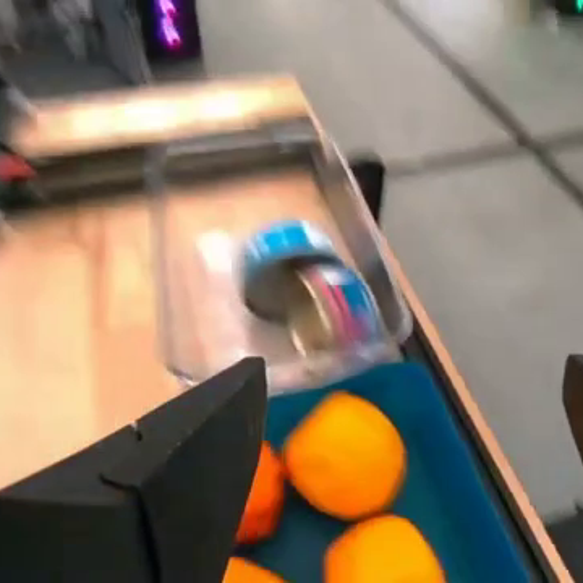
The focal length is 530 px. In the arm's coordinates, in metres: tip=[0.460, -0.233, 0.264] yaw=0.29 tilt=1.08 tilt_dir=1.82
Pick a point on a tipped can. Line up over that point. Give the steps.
Tipped can: pixel (306, 292)
Going straight down, the gripper lands: below the picture
Error right in the picture ~ -0.041 m
Error up in the picture ~ 0.191 m
Picture right, in the arm's axes = (cos(yaw), sin(yaw)) = (cos(0.29), sin(0.29)) = (0.958, 0.286)
Picture up, in the arm's axes = (-sin(yaw), cos(yaw)) = (-0.286, 0.958)
Move = error right * picture right + error up * picture up = -0.041 * (0.958, 0.286) + 0.191 * (-0.286, 0.958) = (-0.094, 0.171) m
Goal = tip + move = (0.460, -0.233) + (-0.094, 0.171) = (0.366, -0.062) m
Length of the move = sqrt((-0.094)**2 + 0.171**2) = 0.195 m
Already lined up (within 0.02 m)? 0.195 >= 0.02, so no
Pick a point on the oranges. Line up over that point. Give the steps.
Oranges: pixel (339, 454)
Going straight down, the gripper lands: below the picture
Error right in the picture ~ -0.013 m
Error up in the picture ~ 0.075 m
Picture right, in the arm's axes = (cos(yaw), sin(yaw)) = (cos(0.29), sin(0.29)) = (0.958, 0.286)
Picture up, in the arm's axes = (-sin(yaw), cos(yaw)) = (-0.286, 0.958)
Move = error right * picture right + error up * picture up = -0.013 * (0.958, 0.286) + 0.075 * (-0.286, 0.958) = (-0.034, 0.068) m
Goal = tip + move = (0.460, -0.233) + (-0.034, 0.068) = (0.426, -0.165) m
Length of the move = sqrt((-0.034)**2 + 0.068**2) = 0.076 m
Already lined up (within 0.02 m)? 0.076 >= 0.02, so no
